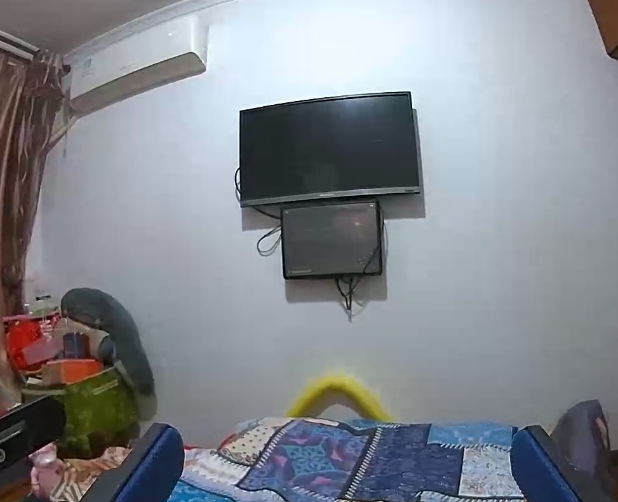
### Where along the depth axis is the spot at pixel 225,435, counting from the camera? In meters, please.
1.665 m.

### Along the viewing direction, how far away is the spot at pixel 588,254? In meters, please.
1.377 m.

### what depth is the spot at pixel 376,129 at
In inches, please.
60.2 in.

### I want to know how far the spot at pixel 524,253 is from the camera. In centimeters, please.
144.1 cm.

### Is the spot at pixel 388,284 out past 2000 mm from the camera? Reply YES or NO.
NO.

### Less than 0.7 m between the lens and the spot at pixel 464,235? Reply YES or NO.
NO.

